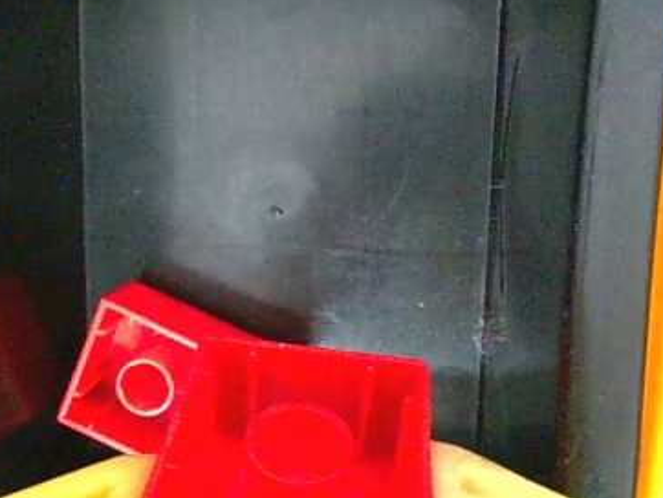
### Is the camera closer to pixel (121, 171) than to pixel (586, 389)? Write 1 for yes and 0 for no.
0

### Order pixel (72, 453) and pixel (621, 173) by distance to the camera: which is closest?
Pixel (621, 173).

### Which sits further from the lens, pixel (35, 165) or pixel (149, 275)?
Pixel (149, 275).

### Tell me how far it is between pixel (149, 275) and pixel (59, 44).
2.3 in.

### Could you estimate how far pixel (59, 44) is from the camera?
6.2 in.

